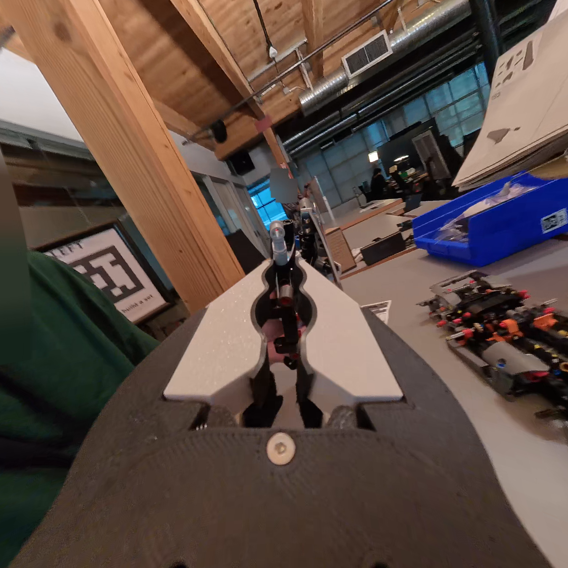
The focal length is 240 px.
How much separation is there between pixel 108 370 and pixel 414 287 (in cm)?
55.6

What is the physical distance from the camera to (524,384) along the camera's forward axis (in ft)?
0.711

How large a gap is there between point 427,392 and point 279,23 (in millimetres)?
4806

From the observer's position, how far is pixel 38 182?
1.730 meters

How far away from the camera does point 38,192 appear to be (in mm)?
1697

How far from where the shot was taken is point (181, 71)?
3246 mm

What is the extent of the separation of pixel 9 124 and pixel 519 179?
2817 mm

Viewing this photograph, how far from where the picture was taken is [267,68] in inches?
154.07

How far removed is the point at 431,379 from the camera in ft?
0.224

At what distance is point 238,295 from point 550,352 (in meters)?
0.283

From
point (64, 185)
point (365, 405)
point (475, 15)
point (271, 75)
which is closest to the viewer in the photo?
point (365, 405)

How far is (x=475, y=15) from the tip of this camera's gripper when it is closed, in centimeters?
114.8

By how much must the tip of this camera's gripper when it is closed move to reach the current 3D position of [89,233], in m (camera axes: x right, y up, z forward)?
(-0.548, 0.127, 0.518)

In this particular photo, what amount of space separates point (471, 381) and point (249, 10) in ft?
14.263

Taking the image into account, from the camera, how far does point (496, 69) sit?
14.16 inches

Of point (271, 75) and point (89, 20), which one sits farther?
point (271, 75)

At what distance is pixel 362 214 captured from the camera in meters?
1.978

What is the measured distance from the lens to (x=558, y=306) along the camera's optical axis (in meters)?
0.294

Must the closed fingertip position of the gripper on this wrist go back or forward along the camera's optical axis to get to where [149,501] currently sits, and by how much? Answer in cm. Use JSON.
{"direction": "back", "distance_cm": 11.0}

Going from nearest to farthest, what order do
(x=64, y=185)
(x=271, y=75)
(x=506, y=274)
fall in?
(x=506, y=274), (x=64, y=185), (x=271, y=75)

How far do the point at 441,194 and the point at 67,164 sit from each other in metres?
3.474

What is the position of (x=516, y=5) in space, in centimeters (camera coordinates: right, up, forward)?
(434.4, 520.6, 444.9)

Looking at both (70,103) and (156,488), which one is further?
(70,103)

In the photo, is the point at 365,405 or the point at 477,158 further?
the point at 477,158

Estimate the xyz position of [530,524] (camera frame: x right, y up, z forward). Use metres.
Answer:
(0.158, -0.154, 0.152)

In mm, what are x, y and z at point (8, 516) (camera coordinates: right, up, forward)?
(-223, -188, 192)

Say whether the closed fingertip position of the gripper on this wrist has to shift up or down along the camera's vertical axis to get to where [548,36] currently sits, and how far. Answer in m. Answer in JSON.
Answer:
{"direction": "up", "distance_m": 0.291}
